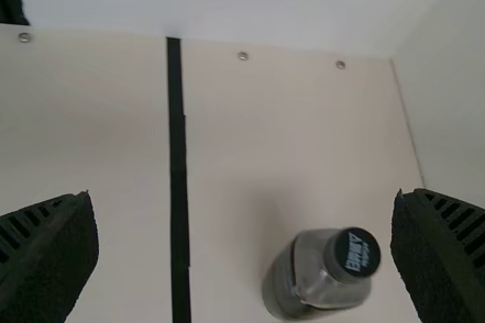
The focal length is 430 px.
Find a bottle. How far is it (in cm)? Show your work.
Pixel: (317, 280)
Opposite edges: (311, 230), (330, 311)
Size in the image = √((330 − 311)² + (311 − 230)²) = 83 px
Actual size ≈ 6.5 cm
Distance from the camera = focal length × actual size ÷ size in the image = 430 × 6.5 ÷ 83 = 33.7 cm
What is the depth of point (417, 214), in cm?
10.0
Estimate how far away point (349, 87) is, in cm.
59.7
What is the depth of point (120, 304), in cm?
40.6
